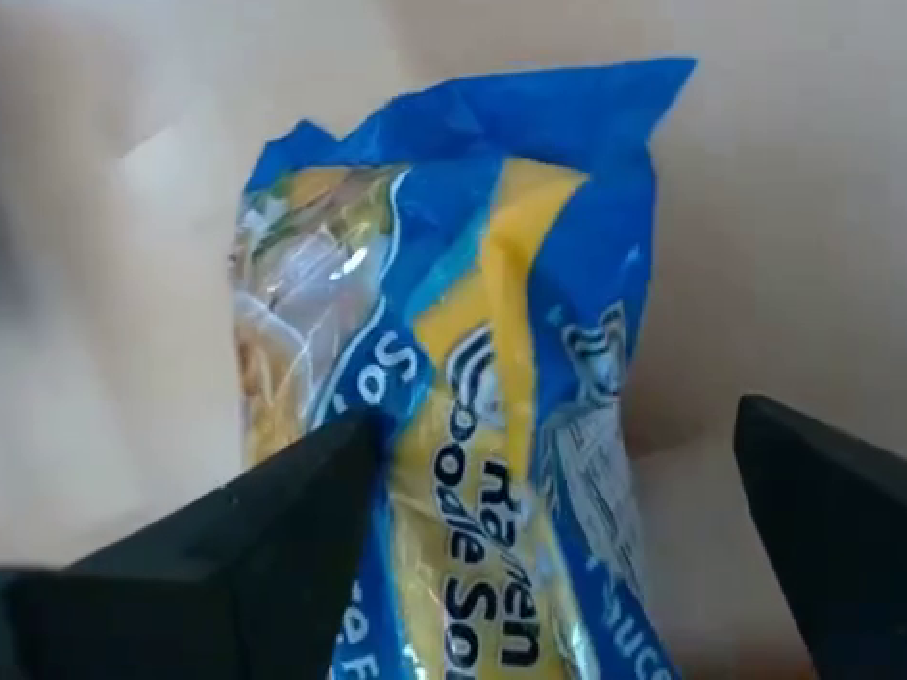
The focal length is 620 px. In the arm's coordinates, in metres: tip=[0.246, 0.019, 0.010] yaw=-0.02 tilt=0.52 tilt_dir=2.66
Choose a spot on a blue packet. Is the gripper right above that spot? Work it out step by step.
Blue packet: pixel (454, 375)
Where the gripper would land: (546, 441)
Offset right in the image ~ -0.005 m
Offset up in the image ~ 0.016 m
Image right, in the arm's axes = (cos(yaw), sin(yaw)) = (cos(-0.02), sin(-0.02)) = (1.000, -0.020)
Image up, in the arm's axes = (-sin(yaw), cos(yaw)) = (0.020, 1.000)
Move = offset right * image right + offset up * image up = -0.005 * (1.000, -0.020) + 0.016 * (0.020, 1.000) = (-0.005, 0.016) m
Target = tip + move = (0.246, 0.019) + (-0.005, 0.016) = (0.241, 0.035) m
Length of the move = sqrt((-0.005)**2 + 0.016**2) = 0.017 m
Lined up (within 0.02 m)? 0.017 < 0.02, so yes
